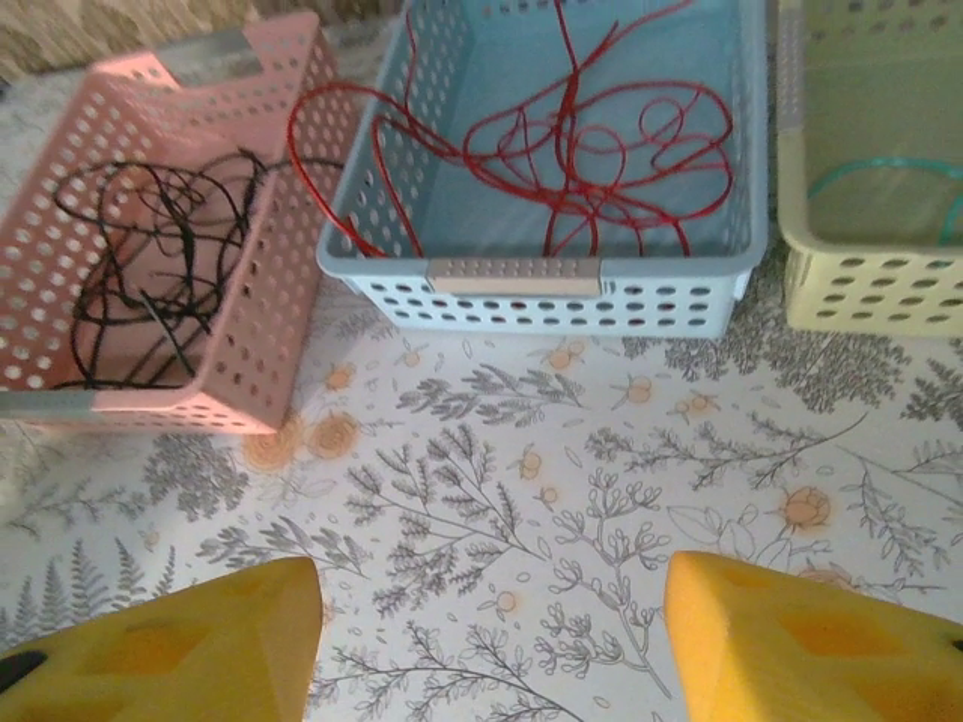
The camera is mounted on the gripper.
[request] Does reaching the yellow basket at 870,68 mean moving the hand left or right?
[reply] Right
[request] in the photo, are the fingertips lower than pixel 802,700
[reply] No
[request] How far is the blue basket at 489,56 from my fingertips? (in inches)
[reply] 17.6 inches
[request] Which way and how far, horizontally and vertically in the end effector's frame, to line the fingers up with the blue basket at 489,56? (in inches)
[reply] Right 0.2 inches, then up 3.7 inches
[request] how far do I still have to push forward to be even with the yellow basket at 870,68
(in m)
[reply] 0.322 metres
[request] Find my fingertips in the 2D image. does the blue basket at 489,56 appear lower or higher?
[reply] Higher
